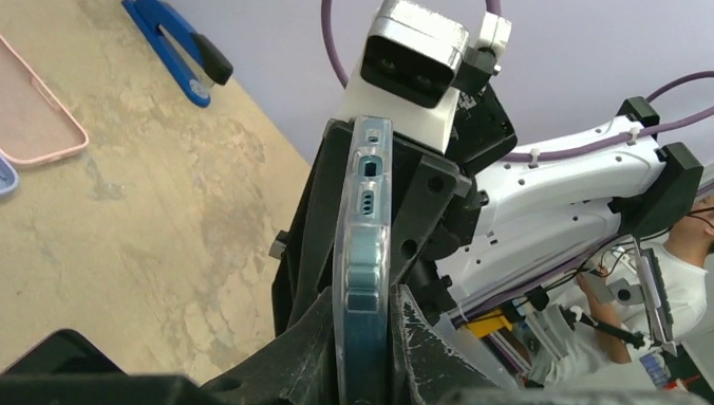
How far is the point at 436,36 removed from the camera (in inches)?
7.71

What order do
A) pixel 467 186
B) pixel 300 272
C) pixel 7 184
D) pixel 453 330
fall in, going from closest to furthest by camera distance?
pixel 300 272
pixel 467 186
pixel 7 184
pixel 453 330

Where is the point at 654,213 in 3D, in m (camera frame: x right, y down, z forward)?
(0.283, 0.010, 0.408)

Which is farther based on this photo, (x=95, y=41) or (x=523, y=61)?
(x=523, y=61)

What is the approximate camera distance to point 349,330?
3.62 inches

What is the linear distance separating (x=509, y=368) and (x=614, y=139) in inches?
28.62

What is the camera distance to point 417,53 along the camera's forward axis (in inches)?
7.64

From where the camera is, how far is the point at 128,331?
0.343m

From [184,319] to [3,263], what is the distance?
0.428 feet

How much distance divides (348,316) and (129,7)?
61.0cm

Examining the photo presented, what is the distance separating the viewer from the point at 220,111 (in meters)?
0.620

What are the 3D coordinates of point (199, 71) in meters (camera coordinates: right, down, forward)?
(-0.202, -0.168, 0.606)

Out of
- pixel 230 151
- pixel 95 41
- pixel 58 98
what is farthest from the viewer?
pixel 230 151

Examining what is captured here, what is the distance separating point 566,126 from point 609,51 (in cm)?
12.2

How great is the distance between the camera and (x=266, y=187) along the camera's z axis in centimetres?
60.9

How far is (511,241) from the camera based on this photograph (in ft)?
1.533

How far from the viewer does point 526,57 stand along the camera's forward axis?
66.1cm

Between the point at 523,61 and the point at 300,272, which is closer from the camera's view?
the point at 300,272

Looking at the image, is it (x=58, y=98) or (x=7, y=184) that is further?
(x=58, y=98)

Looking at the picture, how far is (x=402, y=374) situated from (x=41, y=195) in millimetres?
367

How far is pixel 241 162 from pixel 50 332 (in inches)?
12.80

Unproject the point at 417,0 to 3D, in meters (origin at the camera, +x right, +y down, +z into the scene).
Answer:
(0.088, -0.287, 0.650)

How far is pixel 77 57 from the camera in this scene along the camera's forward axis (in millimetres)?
463
